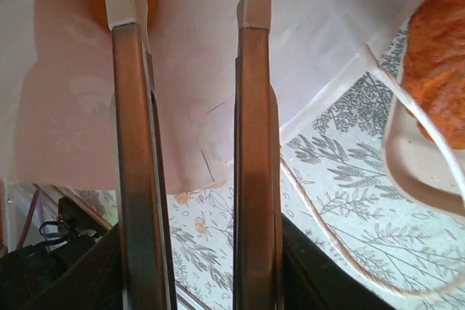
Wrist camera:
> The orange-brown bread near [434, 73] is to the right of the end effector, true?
Yes.
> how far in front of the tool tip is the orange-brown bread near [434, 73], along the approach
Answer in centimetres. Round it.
The approach depth from the fingertips to the orange-brown bread near [434, 73] is about 9 centimetres.
